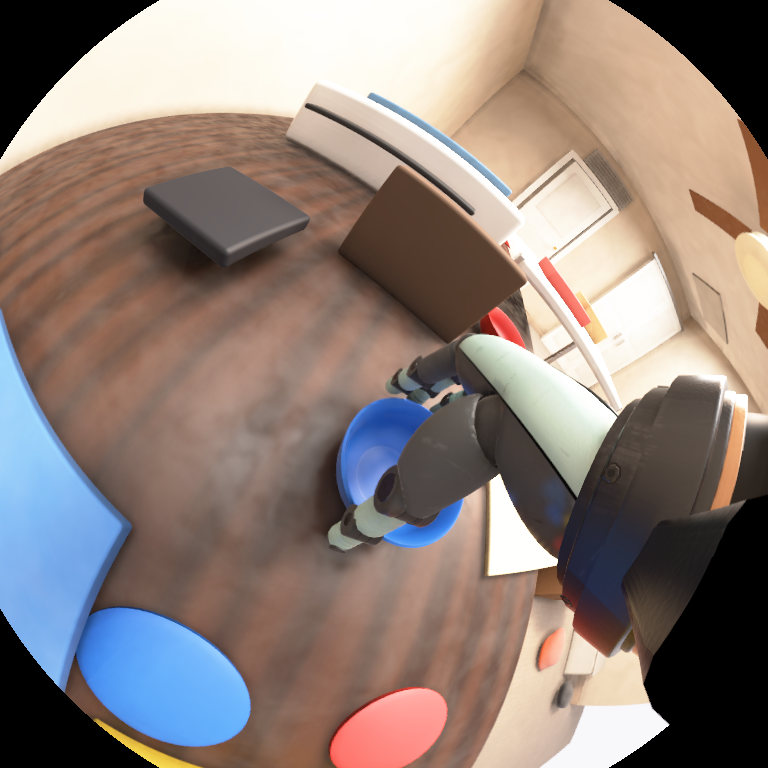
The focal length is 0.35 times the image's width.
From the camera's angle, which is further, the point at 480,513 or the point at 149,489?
the point at 480,513

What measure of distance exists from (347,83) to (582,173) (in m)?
3.115

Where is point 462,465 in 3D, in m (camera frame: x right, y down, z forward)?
(0.023, 0.024, 0.074)

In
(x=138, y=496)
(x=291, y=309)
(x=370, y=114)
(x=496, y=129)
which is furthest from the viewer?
(x=496, y=129)

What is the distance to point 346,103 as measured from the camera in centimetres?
32.7

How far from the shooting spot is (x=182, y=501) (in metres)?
0.109

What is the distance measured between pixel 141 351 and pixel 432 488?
190 millimetres

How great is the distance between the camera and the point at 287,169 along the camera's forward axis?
341 mm

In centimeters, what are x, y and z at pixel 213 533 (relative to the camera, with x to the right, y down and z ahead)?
(-9.4, 8.3, 11.1)

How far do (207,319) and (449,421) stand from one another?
0.602ft

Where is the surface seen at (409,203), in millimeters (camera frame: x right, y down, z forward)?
(25, -180, 225)

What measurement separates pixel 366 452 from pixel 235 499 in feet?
0.312

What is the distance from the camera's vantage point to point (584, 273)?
2830mm

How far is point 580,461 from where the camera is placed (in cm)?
4.2

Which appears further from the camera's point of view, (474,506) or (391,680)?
(474,506)

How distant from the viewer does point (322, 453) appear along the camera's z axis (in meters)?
0.175

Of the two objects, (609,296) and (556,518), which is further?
(609,296)

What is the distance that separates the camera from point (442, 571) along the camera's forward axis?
17.8cm

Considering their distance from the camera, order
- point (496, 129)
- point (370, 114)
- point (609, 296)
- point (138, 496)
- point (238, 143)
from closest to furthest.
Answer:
point (138, 496) < point (238, 143) < point (370, 114) < point (496, 129) < point (609, 296)

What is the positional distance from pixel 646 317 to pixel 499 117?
3475 millimetres

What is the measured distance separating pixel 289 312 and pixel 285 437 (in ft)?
0.354

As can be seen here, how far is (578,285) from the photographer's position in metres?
2.984

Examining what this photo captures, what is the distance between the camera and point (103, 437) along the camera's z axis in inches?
3.60
